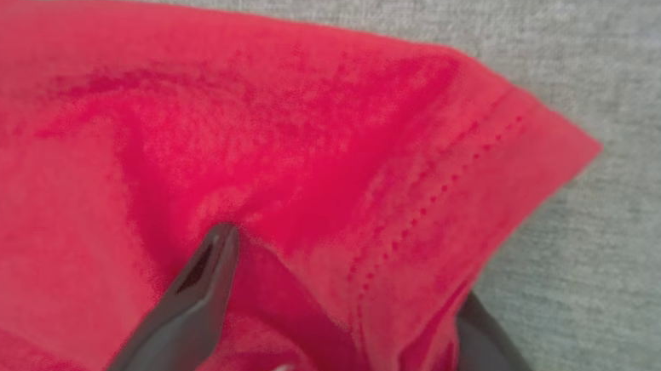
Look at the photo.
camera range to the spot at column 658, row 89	3.2 in.
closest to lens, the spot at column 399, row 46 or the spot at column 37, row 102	The spot at column 399, row 46.
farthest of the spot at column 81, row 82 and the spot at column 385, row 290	The spot at column 81, row 82.
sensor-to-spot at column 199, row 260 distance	3.5 in.
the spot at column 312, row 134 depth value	3.8 in.
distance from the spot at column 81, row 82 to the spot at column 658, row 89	5.3 in.
